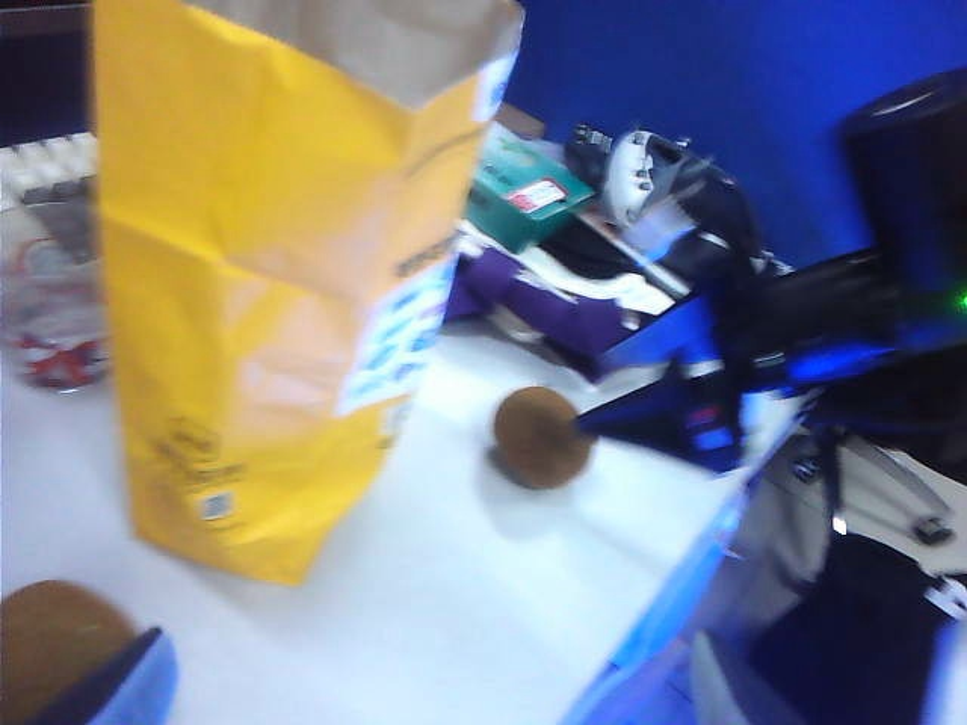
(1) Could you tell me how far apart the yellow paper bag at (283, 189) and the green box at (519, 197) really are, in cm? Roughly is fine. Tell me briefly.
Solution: Somewhere around 35 cm.
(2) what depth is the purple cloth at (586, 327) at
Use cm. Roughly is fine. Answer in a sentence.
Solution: The camera is 53 cm from the purple cloth at (586, 327).
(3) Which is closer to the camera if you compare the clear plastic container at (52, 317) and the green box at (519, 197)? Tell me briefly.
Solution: The clear plastic container, I think.
